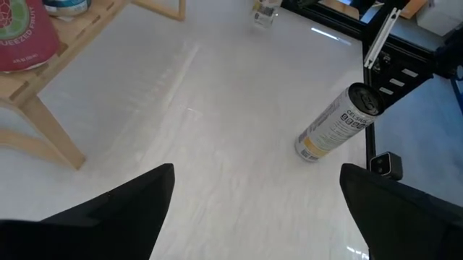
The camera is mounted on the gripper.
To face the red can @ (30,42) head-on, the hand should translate 165 millimeters to the left and 60 millimeters up.
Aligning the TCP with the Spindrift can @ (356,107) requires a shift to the right.
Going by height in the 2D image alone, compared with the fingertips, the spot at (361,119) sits higher.
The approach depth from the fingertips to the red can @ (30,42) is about 91 millimeters.
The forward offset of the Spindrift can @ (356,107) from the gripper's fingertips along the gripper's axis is 197 millimeters.
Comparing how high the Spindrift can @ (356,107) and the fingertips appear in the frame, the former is higher.
